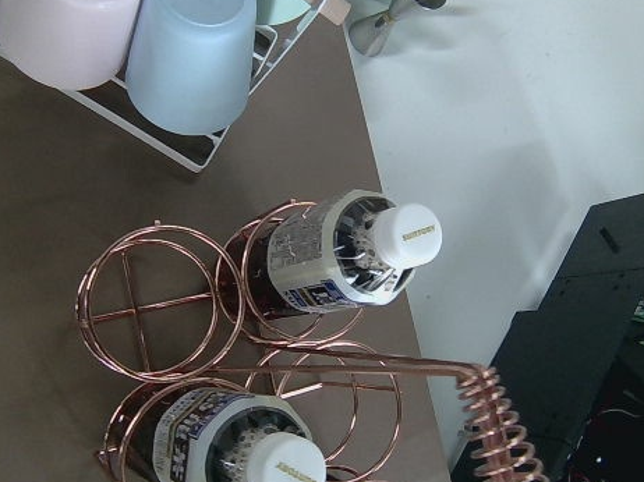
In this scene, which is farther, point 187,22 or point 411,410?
point 411,410

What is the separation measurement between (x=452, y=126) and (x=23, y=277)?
47.4cm

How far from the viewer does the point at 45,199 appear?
1.456ft

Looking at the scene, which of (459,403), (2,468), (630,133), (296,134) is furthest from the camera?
(630,133)

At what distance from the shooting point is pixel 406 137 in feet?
2.278

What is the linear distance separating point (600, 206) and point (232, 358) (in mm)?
477

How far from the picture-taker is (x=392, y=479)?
51.9 cm

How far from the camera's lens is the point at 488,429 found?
7.49 inches

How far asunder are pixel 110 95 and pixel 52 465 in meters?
0.258

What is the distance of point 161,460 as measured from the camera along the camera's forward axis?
1.114 feet

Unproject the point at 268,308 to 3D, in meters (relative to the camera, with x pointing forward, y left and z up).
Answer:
(0.427, 0.035, -0.045)

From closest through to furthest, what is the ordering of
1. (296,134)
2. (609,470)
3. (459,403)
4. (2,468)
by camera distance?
(2,468) < (296,134) < (609,470) < (459,403)

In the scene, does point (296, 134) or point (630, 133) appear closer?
point (296, 134)

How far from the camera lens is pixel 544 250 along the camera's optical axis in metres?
0.751

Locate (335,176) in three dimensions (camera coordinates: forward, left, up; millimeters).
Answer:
(537, -11, 53)

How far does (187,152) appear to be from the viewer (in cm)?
48.6

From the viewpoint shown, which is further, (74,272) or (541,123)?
(541,123)

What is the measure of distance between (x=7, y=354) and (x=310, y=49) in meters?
0.328

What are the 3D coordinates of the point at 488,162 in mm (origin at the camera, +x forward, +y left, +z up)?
(736, -188, 89)

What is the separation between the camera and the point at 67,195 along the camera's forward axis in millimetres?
450

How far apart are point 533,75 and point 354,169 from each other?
35.5cm

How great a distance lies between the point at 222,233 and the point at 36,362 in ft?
0.513

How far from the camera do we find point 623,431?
0.615 m
